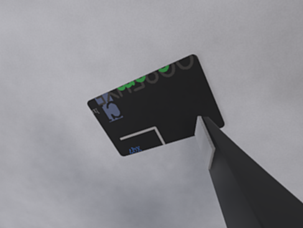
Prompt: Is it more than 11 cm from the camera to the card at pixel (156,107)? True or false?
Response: True.

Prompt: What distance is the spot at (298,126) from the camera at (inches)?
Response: 5 in.

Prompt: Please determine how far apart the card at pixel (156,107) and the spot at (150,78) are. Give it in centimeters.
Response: 2 cm.

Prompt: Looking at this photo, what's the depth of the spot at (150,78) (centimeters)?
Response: 14 cm.

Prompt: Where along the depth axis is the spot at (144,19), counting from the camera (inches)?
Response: 5 in.

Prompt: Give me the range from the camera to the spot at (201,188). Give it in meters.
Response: 0.18 m.

